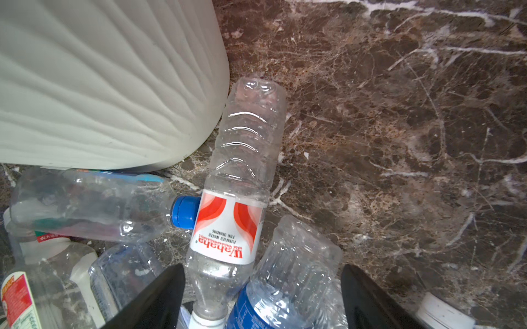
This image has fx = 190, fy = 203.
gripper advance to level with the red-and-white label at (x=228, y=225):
5.8 centimeters
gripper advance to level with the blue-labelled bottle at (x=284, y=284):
3.2 centimeters
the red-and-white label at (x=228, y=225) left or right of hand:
Left
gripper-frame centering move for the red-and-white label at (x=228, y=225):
2.6 centimeters to the left, 2.2 centimeters down
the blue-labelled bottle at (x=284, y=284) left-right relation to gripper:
Right
